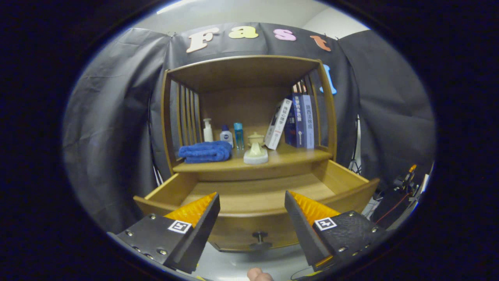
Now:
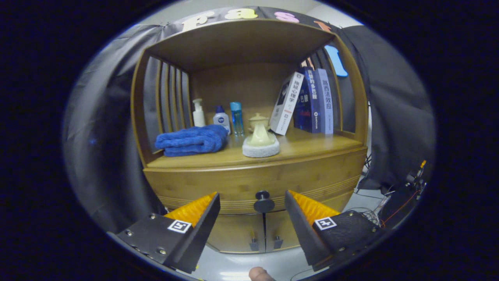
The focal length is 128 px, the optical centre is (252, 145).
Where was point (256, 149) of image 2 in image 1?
[253, 159]
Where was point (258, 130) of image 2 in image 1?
[253, 146]
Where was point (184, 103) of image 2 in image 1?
[196, 120]
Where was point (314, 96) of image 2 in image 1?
[299, 119]
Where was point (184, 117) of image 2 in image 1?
[196, 132]
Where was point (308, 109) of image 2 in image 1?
[294, 129]
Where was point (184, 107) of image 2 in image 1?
[196, 124]
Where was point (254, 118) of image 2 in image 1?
[252, 136]
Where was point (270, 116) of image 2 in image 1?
[265, 134]
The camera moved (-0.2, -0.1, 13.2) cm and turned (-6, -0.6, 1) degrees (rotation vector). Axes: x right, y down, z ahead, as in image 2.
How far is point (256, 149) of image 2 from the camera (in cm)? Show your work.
In image 1: (253, 159)
Lens distortion: small
Corrected for the turn = (253, 159) rotated by (6, 0.6, -1) degrees = (254, 146)
Shift in y = 146 − 149 = -3 px, too small to triangulate
Depth ≈ 22.6 cm
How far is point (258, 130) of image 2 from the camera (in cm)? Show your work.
In image 1: (253, 146)
Lens distortion: small
Corrected for the turn = (253, 146) rotated by (6, 0.6, -1) degrees = (254, 133)
Shift in x = 254 − 258 = -4 px, too small to triangulate
Depth ≈ 24.6 cm
